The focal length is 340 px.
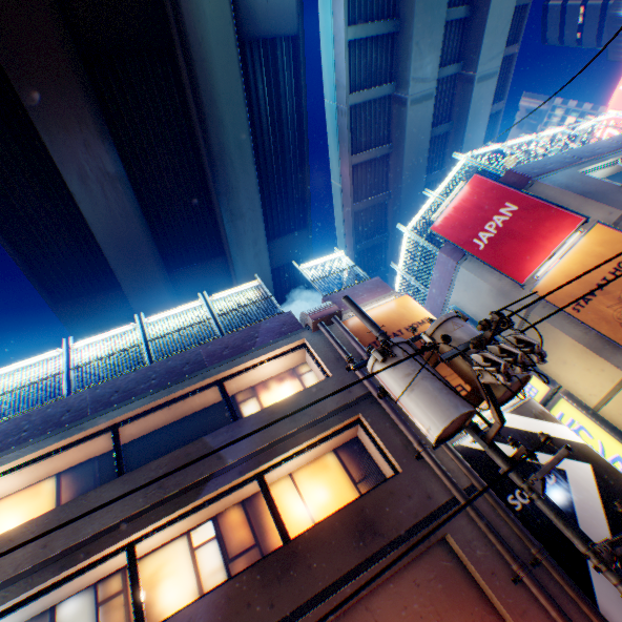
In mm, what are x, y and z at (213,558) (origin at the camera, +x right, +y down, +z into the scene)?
(-2103, 5362, 7144)

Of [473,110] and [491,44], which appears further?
[473,110]

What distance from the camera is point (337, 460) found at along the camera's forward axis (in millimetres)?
8598

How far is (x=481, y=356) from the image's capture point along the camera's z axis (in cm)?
428

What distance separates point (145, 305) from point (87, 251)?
4.31m

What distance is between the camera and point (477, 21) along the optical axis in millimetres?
20542

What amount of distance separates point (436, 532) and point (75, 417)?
900 centimetres

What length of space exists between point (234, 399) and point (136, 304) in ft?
46.9

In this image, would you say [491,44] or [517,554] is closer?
[517,554]

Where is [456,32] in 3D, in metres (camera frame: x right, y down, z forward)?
(8.98, -17.17, 21.16)

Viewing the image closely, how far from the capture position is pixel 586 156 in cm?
1335

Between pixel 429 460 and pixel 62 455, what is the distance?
8981 millimetres

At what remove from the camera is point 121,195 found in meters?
17.2

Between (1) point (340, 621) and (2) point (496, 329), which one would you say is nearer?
(2) point (496, 329)

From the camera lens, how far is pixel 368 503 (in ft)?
22.6

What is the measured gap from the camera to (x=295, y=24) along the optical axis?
17905 millimetres

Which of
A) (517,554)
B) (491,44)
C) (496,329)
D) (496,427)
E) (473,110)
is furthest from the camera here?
(473,110)

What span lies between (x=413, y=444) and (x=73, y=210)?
65.9ft

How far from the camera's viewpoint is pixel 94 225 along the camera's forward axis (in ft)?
57.0

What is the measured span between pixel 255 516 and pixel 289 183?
20652 mm

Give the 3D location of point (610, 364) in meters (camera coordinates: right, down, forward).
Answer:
(8.28, 1.48, 9.25)

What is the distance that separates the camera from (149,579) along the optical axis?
691 centimetres

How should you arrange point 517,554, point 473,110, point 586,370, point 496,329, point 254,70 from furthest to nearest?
point 473,110
point 254,70
point 586,370
point 517,554
point 496,329
